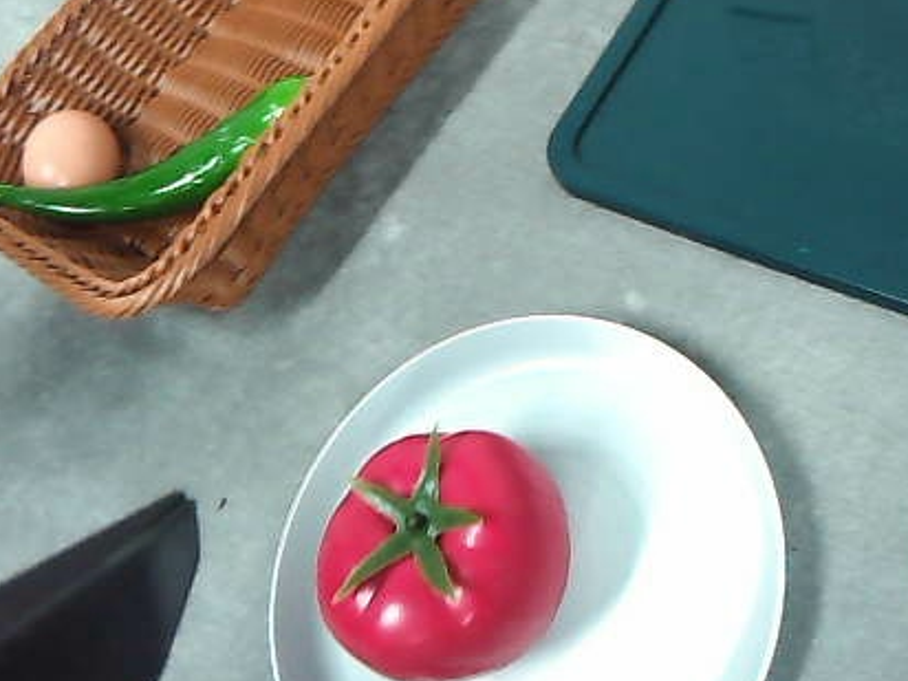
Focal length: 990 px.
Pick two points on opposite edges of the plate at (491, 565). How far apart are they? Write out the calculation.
True span ~ 18.3 cm
Endpoints: (276, 565), (783, 565)
Span in pixels = 783 - 276 = 507 px
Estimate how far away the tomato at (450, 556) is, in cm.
31.9
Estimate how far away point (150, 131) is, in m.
0.524
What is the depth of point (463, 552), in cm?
29.9
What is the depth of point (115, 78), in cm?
52.1
